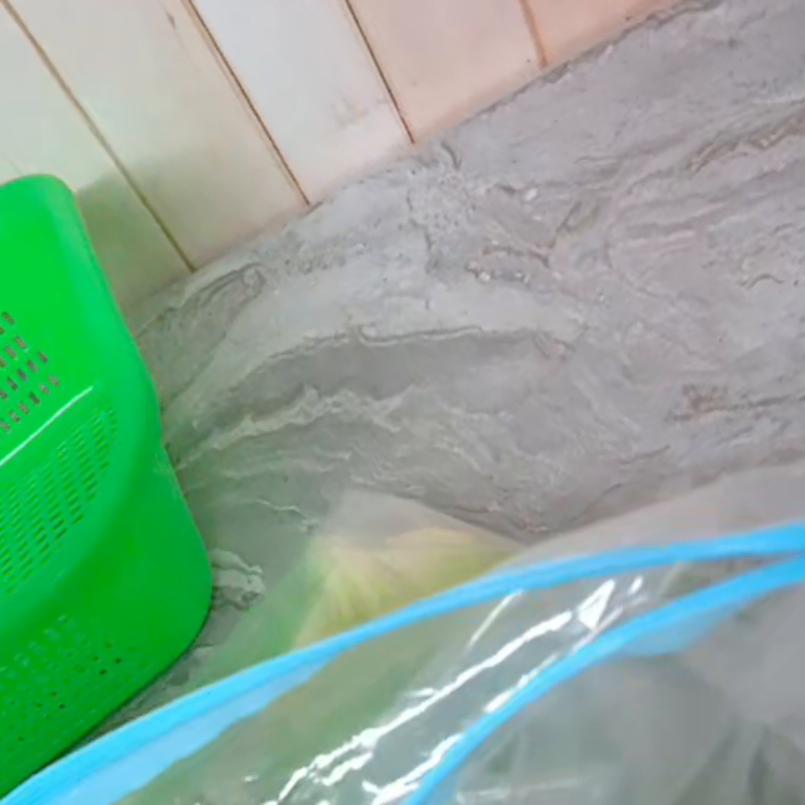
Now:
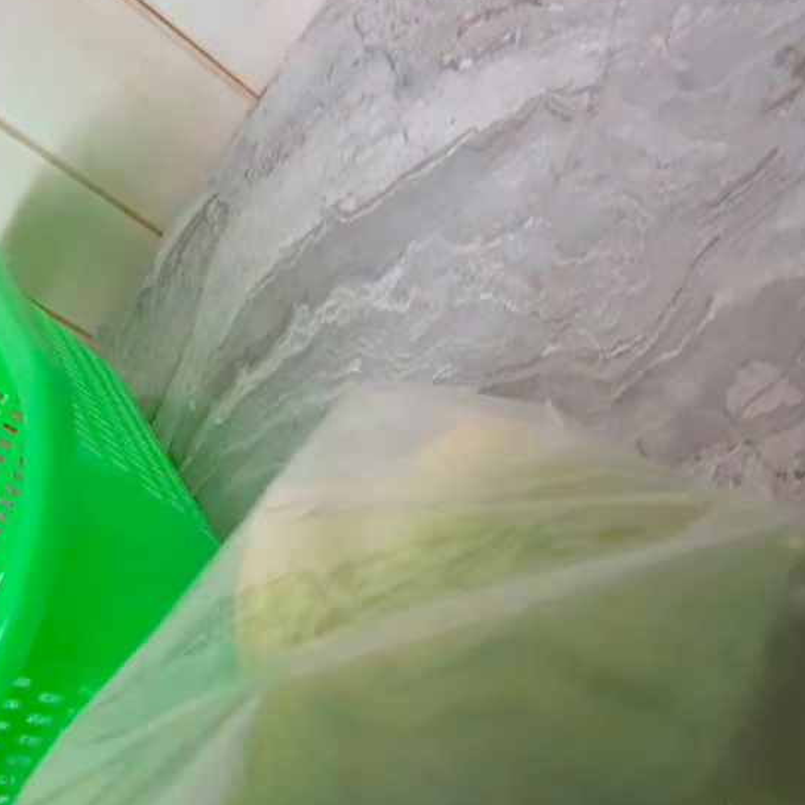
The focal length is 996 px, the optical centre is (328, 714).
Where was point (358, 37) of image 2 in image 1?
[406, 208]
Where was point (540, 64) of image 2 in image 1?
[536, 306]
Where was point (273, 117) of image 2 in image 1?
[321, 230]
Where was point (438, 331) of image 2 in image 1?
[415, 456]
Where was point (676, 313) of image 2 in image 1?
[583, 521]
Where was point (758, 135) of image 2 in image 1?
[661, 432]
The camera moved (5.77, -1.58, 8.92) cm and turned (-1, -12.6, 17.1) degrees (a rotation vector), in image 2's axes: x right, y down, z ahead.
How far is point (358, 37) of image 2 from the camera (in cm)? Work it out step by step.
Match in image 1: (406, 208)
Lens distortion: small, but non-square pixels can throw off triangulation
Depth by eye ≈ 36.5 cm
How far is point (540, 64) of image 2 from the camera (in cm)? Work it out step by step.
Match in image 1: (536, 306)
Lens distortion: small, but non-square pixels can throw off triangulation
Depth by eye ≈ 28.7 cm
